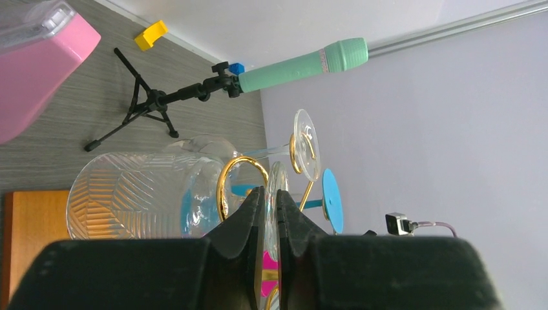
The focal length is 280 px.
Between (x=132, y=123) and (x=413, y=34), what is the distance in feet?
2.637

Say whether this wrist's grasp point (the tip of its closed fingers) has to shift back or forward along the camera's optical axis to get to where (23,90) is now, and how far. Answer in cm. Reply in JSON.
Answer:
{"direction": "forward", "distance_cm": 8.8}

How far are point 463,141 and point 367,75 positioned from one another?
1.122 ft

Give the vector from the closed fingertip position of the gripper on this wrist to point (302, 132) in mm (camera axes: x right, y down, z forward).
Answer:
(29, -39, 105)

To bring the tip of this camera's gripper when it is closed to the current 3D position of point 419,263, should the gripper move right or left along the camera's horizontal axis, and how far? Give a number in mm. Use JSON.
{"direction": "right", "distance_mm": 20}

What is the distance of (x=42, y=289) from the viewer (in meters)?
0.030

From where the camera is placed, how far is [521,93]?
748mm

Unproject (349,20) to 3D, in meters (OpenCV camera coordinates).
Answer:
(0.192, -0.341, 0.699)

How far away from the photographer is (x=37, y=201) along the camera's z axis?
327 mm

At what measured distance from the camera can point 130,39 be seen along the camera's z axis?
1.699 ft

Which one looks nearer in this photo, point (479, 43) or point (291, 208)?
point (291, 208)

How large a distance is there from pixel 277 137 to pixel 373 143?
32.7 centimetres

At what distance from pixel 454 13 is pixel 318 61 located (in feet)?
1.905

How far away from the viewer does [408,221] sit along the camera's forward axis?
54.5 cm

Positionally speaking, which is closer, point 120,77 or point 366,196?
point 120,77

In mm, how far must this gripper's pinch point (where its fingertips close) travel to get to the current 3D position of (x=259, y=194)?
25

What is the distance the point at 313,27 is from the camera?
0.711m

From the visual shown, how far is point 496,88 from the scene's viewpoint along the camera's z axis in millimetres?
769

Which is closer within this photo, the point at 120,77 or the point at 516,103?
the point at 120,77

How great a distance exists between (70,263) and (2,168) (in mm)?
407

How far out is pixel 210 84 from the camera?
416mm

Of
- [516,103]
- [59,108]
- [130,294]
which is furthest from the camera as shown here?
[516,103]

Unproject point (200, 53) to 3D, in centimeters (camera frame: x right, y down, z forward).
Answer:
(-18.9, -26.3, 71.8)

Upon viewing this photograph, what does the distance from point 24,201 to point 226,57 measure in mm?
614

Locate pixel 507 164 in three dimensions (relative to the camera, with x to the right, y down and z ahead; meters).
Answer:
(0.643, 0.024, 0.759)

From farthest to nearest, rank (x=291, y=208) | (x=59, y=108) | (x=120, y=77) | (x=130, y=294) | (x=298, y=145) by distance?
(x=120, y=77) → (x=59, y=108) → (x=298, y=145) → (x=291, y=208) → (x=130, y=294)

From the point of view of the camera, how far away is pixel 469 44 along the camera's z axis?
793 mm
